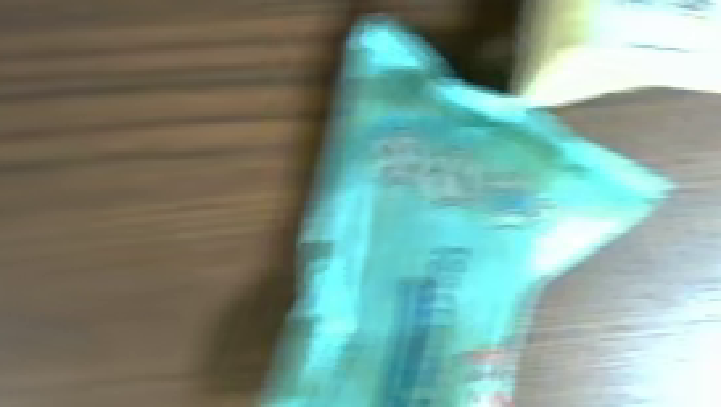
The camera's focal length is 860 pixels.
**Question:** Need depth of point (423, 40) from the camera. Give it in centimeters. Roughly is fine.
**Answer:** 24

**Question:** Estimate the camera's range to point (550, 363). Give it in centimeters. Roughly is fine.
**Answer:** 27

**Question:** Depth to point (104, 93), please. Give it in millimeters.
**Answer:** 242

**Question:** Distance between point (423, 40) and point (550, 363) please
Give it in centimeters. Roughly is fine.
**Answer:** 11

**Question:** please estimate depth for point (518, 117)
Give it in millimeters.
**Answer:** 218

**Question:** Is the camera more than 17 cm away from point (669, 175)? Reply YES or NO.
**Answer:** YES

